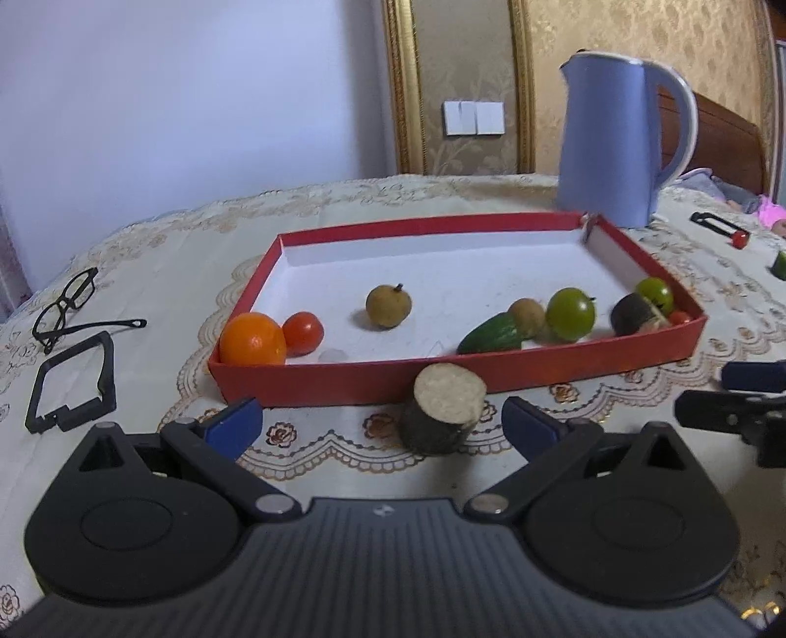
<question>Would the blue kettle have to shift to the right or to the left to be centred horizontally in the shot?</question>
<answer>left</answer>
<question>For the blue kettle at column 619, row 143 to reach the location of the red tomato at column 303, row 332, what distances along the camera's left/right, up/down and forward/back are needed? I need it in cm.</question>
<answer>left: 33.5 cm, then down: 21.7 cm, then back: 12.4 cm</answer>
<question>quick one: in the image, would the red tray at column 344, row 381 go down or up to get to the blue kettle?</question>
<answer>up</answer>
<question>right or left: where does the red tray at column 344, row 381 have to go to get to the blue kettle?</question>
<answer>right</answer>
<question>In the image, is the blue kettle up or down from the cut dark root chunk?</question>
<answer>up</answer>
